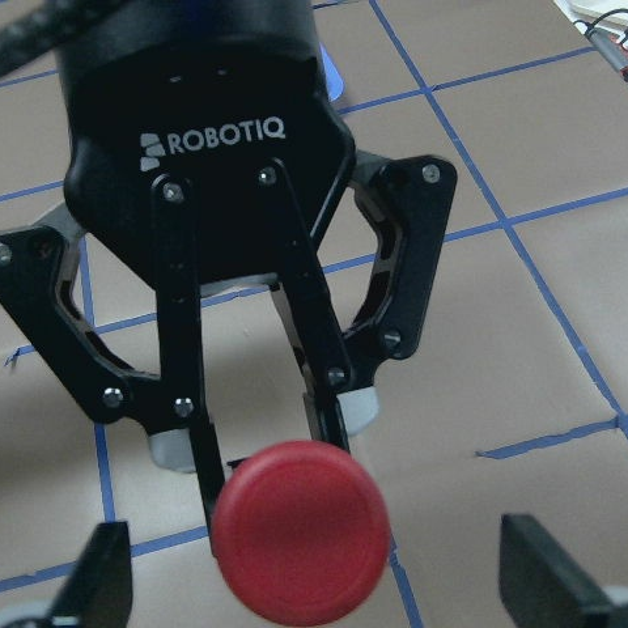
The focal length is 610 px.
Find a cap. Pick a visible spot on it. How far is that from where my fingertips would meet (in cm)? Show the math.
Where the fingertips would meet: pixel (311, 533), depth ~ 16.0 cm
Cap: pixel (298, 526), depth ~ 13.1 cm
Forward = object depth - fingertip depth = 13.1 - 16.0 = -2.9 cm
Right of the fingertips ~ -0.5 cm
Down from the fingertips ~ -1.2 cm
Total distance = sqrt(forward**2 + right**2 + down**2) = sqrt((-2.9)**2 + (-0.5)**2 + (-1.2)**2) = 3.2 cm
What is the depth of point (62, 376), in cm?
16.3
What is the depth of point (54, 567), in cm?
54.7
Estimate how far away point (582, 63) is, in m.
0.80
